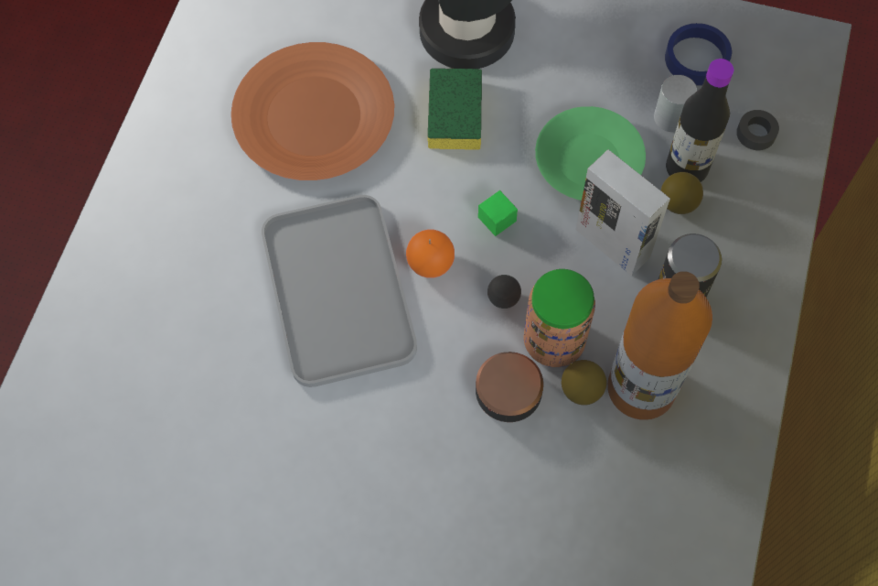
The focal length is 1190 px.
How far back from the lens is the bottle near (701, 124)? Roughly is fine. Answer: 5 ft
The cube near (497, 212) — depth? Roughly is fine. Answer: 5 ft
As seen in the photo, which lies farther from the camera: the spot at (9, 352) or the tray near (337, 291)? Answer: the spot at (9, 352)
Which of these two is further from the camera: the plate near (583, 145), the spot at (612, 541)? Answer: the plate near (583, 145)
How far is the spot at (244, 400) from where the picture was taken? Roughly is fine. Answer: 5 ft
